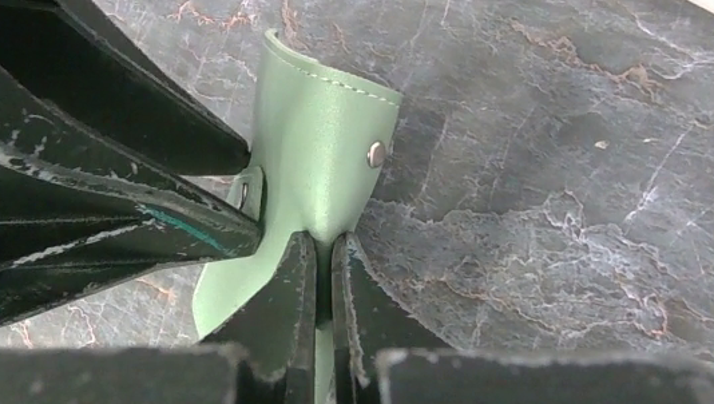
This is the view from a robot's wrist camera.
[INFO] pixel (552, 252) or pixel (304, 270) farther away: pixel (552, 252)
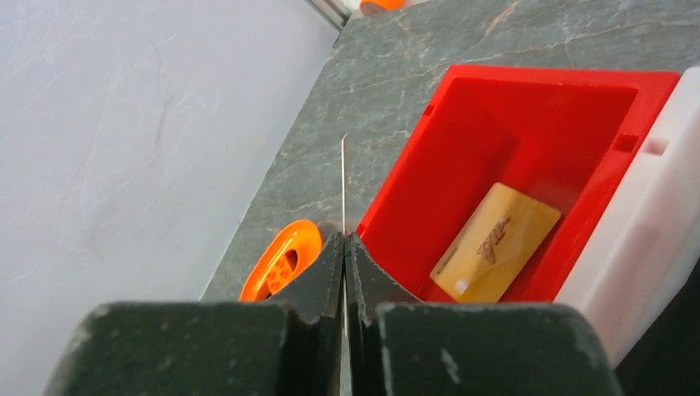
[INFO] pixel (384, 38) or pixel (623, 49) farther away: pixel (384, 38)
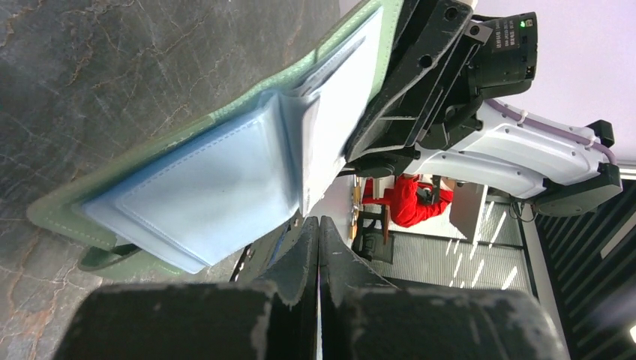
[INFO] pixel (365, 31) or pixel (394, 74) farther away: pixel (394, 74)
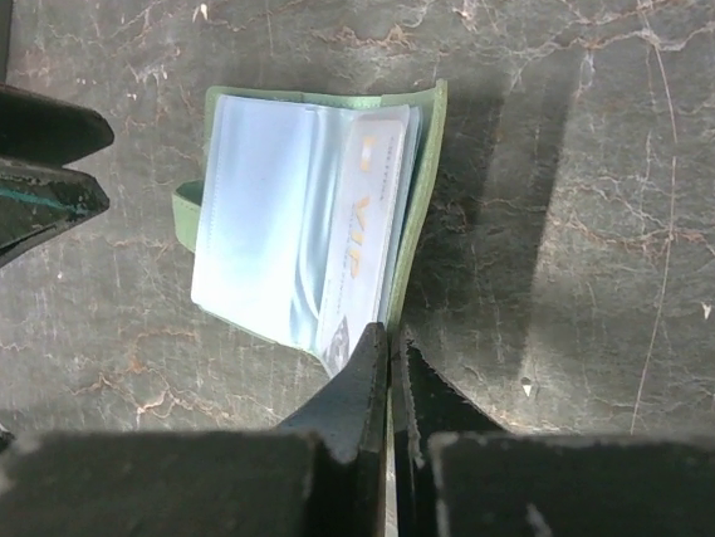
[INFO] pixel (37, 115) or pixel (711, 167) farther away: pixel (37, 115)
